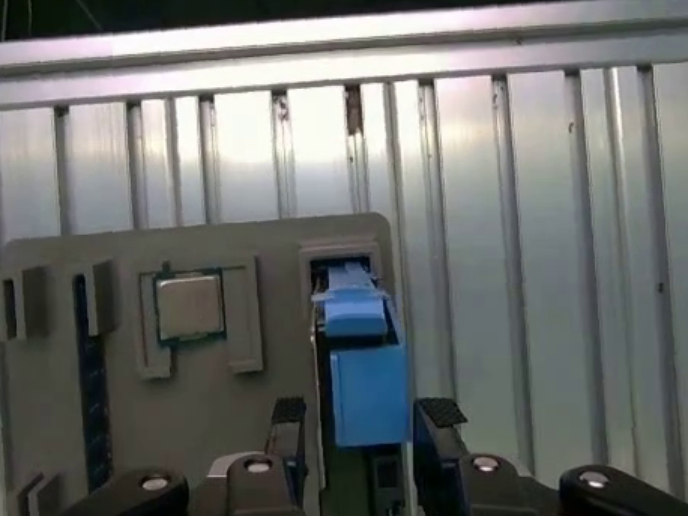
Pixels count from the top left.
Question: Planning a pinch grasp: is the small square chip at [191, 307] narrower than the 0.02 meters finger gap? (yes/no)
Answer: No.

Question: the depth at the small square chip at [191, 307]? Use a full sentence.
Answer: From where the picture was taken, the small square chip at [191, 307] is about 30.5 centimeters away.

